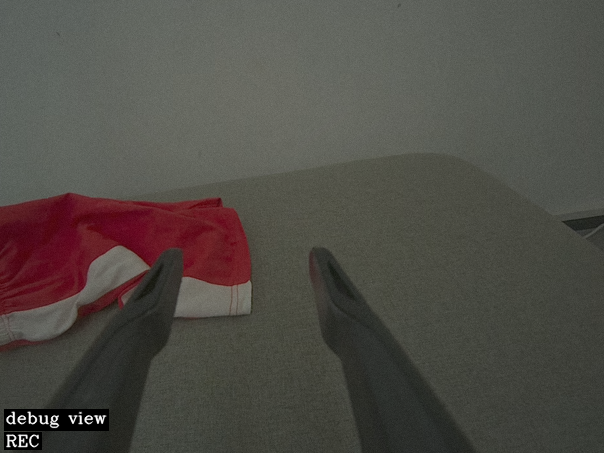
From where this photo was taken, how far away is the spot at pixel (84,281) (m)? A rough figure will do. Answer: 0.25m
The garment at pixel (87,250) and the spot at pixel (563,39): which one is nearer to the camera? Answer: the garment at pixel (87,250)
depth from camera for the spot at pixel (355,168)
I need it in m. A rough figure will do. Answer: 0.49m
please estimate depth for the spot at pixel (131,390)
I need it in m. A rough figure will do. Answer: 0.06m
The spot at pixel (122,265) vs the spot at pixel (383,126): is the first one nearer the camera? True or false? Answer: true
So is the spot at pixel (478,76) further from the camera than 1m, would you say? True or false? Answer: false
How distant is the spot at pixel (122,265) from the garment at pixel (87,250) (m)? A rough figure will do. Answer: 0.04m
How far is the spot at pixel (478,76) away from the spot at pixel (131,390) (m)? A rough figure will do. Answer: 0.72m
